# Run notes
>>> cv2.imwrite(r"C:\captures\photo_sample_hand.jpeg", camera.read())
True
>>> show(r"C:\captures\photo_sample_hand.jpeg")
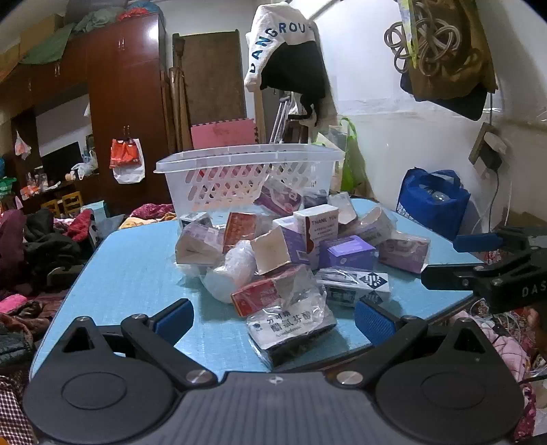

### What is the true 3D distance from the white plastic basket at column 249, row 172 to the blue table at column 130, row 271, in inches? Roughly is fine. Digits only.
9

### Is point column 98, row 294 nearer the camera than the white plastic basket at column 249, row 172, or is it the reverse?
point column 98, row 294

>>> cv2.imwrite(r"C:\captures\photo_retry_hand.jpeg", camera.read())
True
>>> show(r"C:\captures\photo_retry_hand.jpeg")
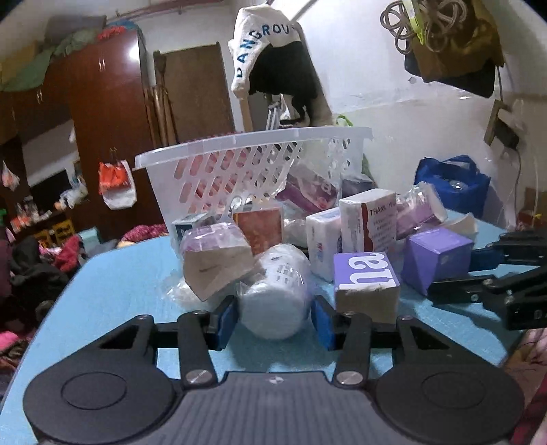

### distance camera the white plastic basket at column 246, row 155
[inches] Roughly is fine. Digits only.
10

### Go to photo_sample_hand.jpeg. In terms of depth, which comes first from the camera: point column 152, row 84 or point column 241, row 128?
point column 152, row 84

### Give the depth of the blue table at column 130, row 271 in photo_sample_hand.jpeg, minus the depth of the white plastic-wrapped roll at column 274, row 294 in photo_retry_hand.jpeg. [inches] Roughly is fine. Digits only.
7

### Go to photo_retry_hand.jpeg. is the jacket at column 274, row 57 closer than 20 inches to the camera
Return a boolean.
False

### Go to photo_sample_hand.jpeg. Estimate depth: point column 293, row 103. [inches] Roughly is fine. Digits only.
58

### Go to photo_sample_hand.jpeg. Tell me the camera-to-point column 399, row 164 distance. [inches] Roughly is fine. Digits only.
36

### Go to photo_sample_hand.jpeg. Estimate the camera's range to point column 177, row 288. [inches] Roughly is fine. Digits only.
11

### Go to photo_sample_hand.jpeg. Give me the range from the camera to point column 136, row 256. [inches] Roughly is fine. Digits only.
14

